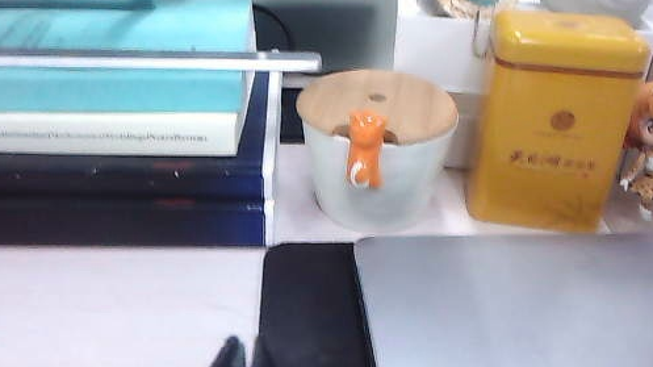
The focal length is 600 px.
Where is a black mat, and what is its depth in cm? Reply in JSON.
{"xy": [308, 328], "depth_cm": 31.3}
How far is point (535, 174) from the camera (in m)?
0.383
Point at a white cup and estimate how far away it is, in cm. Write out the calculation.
Pixel: (376, 150)
Edges: (309, 151), (447, 151)
Span in pixels = 447 − 309 = 138 px
Actual span ≈ 8.5 cm
Distance = focal length × actual span / span in pixels = 600 × 8.5 / 138 = 37.0 cm
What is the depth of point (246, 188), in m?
0.368
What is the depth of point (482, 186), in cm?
39.6
